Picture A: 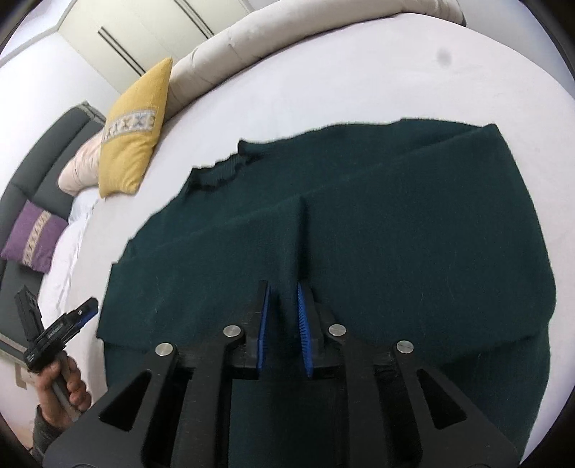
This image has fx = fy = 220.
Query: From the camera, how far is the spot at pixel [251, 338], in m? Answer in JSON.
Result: {"result_m": 0.079}
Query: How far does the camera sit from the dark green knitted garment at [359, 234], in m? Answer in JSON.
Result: {"result_m": 0.128}
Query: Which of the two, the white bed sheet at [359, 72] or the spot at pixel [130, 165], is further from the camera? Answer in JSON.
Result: {"result": "spot at pixel [130, 165]"}
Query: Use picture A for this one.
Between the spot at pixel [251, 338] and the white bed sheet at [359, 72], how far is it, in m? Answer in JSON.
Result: {"result_m": 0.303}
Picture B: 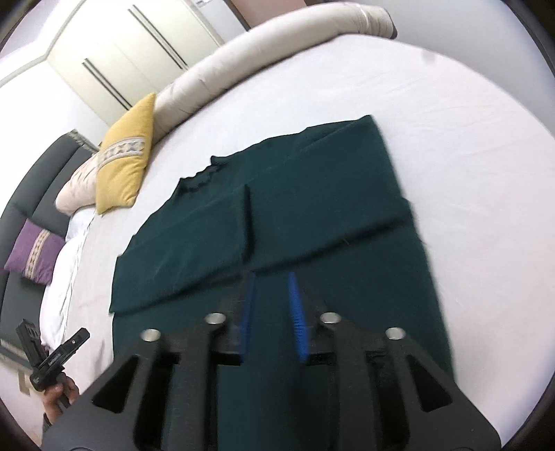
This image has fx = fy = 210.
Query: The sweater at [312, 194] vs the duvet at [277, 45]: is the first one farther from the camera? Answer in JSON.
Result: {"result": false}
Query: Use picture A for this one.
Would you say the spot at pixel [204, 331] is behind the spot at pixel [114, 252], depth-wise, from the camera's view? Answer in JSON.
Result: {"result": false}
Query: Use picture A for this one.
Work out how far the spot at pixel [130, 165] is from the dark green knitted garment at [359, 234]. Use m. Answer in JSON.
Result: {"result_m": 0.562}
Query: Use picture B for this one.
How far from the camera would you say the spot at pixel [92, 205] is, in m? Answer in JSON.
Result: {"result_m": 0.902}
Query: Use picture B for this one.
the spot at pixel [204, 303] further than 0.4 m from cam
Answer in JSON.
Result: {"result": false}
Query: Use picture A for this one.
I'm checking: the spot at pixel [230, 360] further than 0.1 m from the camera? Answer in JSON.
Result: {"result": false}
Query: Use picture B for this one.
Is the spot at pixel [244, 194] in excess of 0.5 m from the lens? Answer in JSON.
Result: {"result": false}
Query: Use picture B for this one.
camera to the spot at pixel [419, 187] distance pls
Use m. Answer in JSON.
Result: {"result_m": 0.147}
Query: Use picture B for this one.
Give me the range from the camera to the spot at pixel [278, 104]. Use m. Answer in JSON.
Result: {"result_m": 0.352}
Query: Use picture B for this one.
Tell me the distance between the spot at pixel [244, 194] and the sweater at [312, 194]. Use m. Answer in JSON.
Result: {"result_m": 0.087}
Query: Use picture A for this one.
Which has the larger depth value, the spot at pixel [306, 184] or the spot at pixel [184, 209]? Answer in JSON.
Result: {"result": "spot at pixel [184, 209]"}
